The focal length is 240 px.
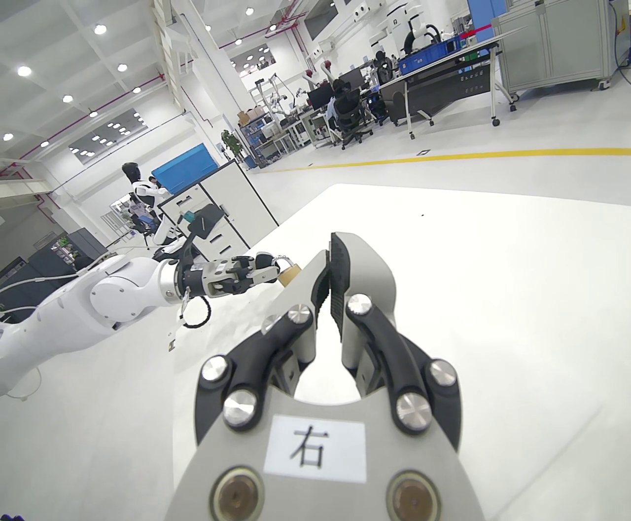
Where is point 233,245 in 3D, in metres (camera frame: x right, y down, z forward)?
(-0.788, -0.081, 2.251)

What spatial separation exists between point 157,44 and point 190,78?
1081 millimetres

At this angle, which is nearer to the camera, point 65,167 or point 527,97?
point 527,97

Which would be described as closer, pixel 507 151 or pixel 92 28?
pixel 507 151

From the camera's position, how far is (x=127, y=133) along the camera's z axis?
5446mm

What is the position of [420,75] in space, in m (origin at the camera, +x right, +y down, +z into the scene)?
(1.188, -2.023, 2.558)

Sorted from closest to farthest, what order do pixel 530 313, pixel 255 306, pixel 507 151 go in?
pixel 530 313, pixel 255 306, pixel 507 151

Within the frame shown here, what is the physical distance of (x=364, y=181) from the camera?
106.61 inches

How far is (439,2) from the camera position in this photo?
3.97 m

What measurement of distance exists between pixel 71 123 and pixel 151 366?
6.54 m

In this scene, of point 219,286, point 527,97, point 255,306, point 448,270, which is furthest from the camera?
point 527,97

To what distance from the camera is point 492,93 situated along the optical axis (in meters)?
1.98

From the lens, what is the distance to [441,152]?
7.454ft

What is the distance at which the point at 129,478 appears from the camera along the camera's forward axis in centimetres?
119.2

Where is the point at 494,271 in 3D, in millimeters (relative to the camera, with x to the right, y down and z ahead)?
(203, 20, 262)

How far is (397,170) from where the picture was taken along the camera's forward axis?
2471 millimetres

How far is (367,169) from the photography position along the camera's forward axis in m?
2.98

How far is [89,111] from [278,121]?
4.41 meters

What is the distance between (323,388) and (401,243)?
241 mm

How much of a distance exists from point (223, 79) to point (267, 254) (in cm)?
559.7

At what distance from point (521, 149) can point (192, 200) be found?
2.54m

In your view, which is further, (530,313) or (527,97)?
(527,97)

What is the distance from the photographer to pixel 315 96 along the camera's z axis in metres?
4.19
